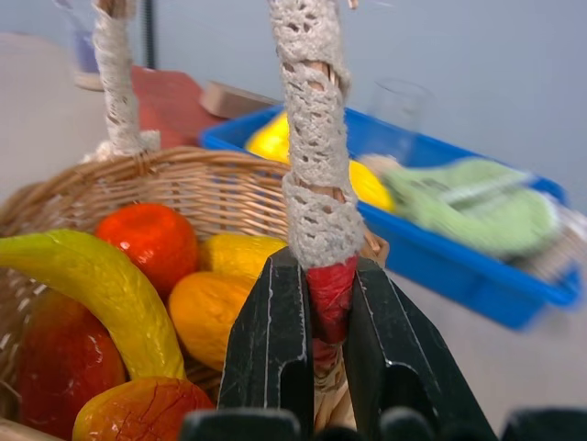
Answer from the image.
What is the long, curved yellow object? A banana
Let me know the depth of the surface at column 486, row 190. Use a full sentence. In camera coordinates, the surface at column 486, row 190 has a depth of 32.2 centimetres.
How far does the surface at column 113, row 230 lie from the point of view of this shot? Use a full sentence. The range from the camera to the surface at column 113, row 230 is 19.8 centimetres.
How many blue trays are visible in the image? One
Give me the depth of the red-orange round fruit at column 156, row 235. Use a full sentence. Measured from the camera, the red-orange round fruit at column 156, row 235 is 20.0 centimetres away.
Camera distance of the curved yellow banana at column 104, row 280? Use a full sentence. The z-distance from the camera to the curved yellow banana at column 104, row 280 is 15.3 centimetres.
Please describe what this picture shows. A black gripper holds the lace-wrapped handle of a wicker basket containing fruit, with a blue tray holding a green cloth and other items in the background.
